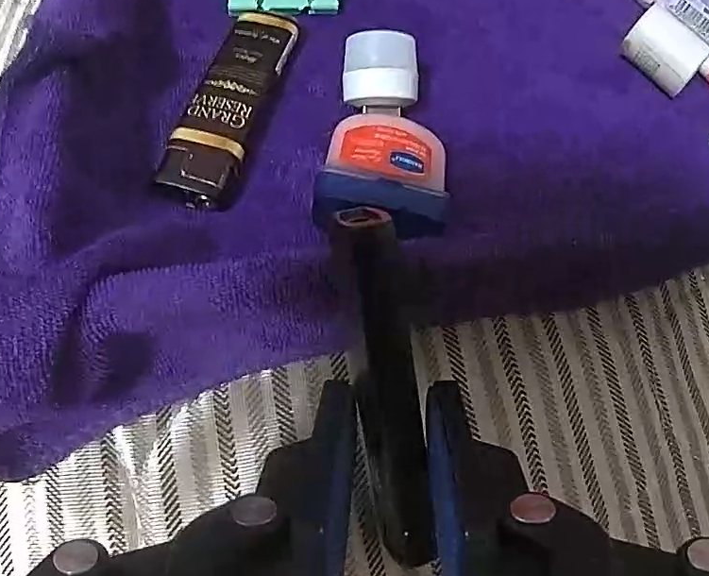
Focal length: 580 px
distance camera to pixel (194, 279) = 11.8 cm.
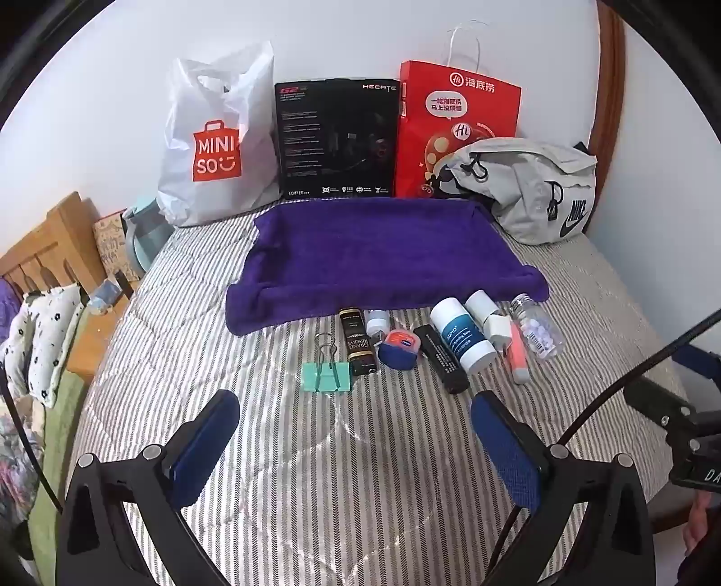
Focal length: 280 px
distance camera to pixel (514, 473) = 6.6 cm.
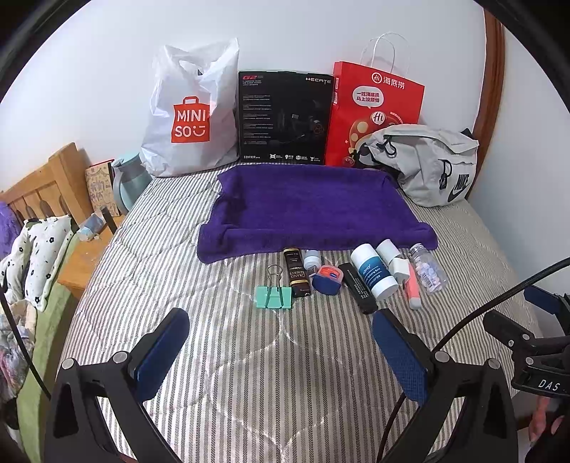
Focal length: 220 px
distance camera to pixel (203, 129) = 38.6 cm.
